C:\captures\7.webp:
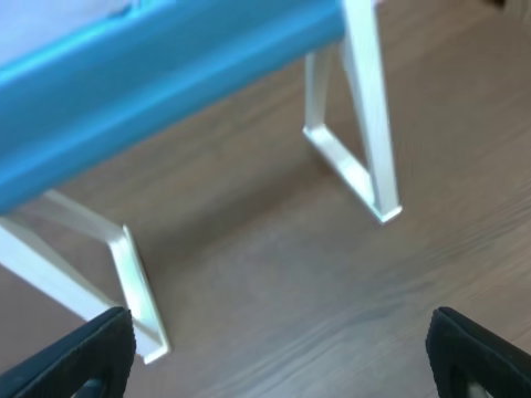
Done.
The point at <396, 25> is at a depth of 56.8cm.
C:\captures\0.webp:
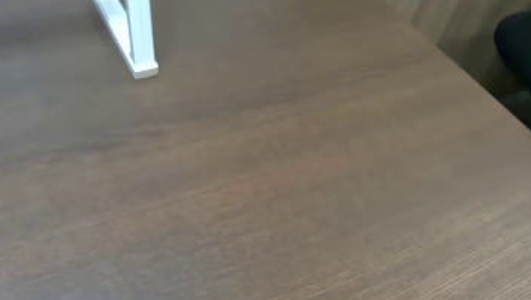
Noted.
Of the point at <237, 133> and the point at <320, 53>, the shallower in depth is the point at <237, 133>.
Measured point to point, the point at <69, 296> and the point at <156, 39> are 30.7cm apart.
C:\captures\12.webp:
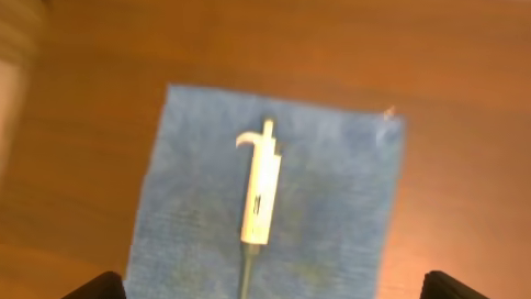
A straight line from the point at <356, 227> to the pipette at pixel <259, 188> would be 12.1cm long.
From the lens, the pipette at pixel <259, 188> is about 40.4cm away.
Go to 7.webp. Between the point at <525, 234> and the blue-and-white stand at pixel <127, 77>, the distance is 38.8cm.
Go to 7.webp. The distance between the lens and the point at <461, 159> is 41.6cm.
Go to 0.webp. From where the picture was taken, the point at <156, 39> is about 54.1cm away.
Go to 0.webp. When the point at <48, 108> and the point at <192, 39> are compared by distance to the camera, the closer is the point at <48, 108>.
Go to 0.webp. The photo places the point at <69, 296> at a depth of 33.3cm.
